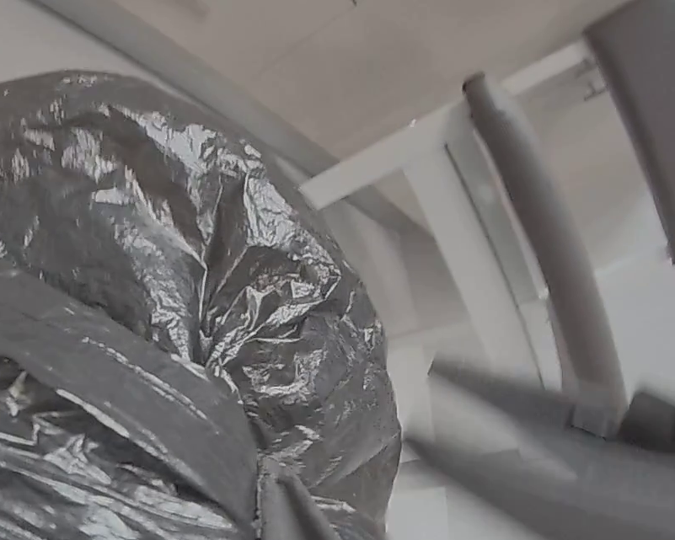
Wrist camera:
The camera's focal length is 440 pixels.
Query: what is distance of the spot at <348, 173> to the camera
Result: 14.6 inches
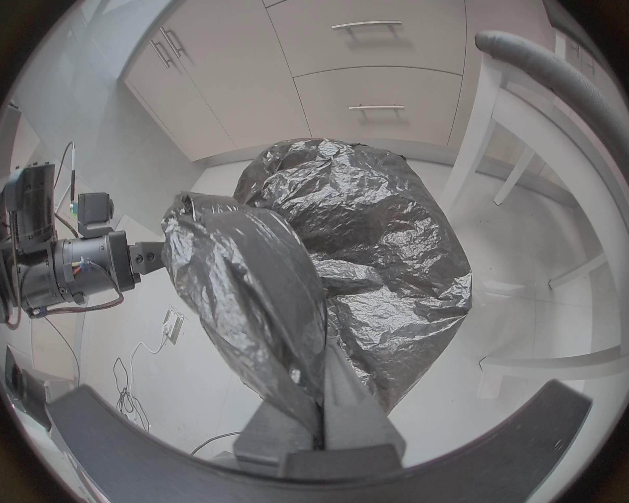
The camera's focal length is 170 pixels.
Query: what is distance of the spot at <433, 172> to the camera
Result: 19.7 inches
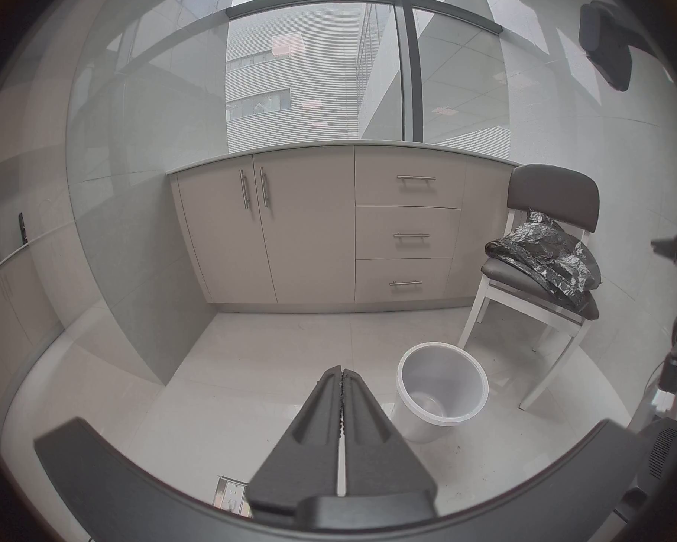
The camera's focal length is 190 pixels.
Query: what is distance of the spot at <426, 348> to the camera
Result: 19.1 inches
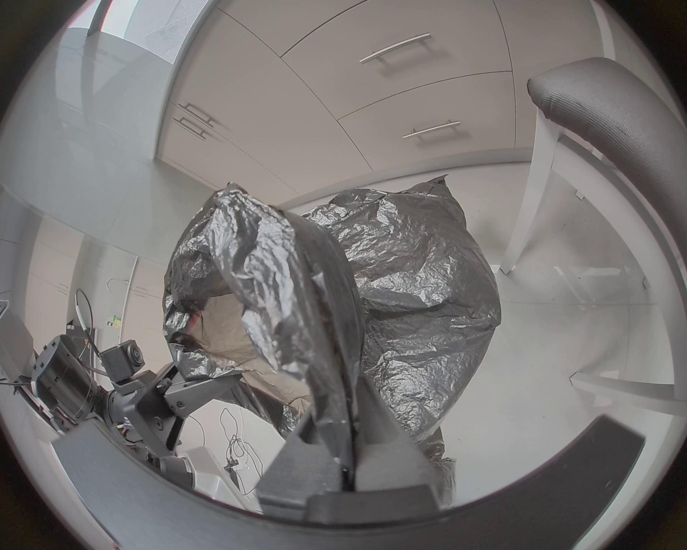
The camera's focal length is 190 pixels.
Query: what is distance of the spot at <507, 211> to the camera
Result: 16.1 inches
